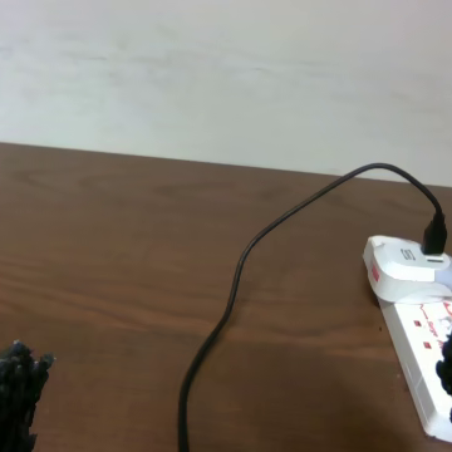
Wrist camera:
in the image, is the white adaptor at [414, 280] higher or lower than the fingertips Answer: Higher.
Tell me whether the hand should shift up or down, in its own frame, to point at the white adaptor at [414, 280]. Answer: Down.
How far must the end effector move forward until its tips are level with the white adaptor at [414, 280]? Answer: 20.3 centimeters.
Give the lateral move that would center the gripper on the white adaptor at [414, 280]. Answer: 14.8 centimeters to the right.
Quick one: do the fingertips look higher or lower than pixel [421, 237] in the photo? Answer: Lower.
